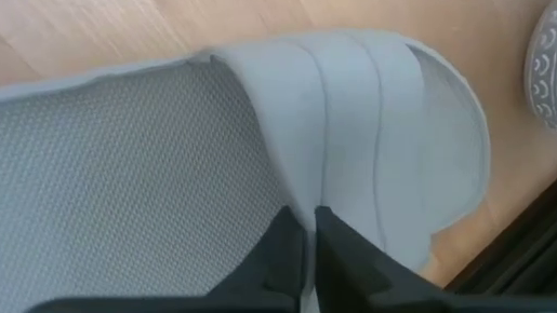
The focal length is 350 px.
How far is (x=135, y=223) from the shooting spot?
12.3 centimetres

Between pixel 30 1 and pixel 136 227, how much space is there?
3.06 inches

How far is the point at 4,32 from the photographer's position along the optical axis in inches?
4.15

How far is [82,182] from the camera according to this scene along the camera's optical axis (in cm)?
11.5

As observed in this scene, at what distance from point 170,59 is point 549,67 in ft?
0.548

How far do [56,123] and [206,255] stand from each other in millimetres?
68

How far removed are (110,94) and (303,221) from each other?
74 mm

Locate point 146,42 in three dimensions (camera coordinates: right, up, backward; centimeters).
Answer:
(-4.4, 3.8, -12.0)

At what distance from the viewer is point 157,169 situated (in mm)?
122

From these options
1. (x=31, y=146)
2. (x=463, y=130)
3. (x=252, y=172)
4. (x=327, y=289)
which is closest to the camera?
(x=327, y=289)

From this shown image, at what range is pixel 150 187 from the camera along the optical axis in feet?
0.403

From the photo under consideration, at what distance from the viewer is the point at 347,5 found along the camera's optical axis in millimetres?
143

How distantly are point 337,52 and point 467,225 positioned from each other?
133 millimetres

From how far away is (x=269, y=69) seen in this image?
106 millimetres

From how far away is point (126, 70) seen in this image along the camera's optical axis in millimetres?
113

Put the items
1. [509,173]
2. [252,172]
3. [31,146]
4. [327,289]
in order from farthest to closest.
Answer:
[509,173]
[252,172]
[31,146]
[327,289]

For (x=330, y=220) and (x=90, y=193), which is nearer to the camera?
(x=330, y=220)

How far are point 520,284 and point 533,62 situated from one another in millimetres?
115

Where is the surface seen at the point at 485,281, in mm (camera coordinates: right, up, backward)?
(108, -65, -181)

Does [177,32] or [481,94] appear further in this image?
[481,94]

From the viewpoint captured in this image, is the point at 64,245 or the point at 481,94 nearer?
the point at 64,245

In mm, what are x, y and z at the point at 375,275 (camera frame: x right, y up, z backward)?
(18, -22, -64)

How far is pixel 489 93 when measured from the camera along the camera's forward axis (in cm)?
17.9
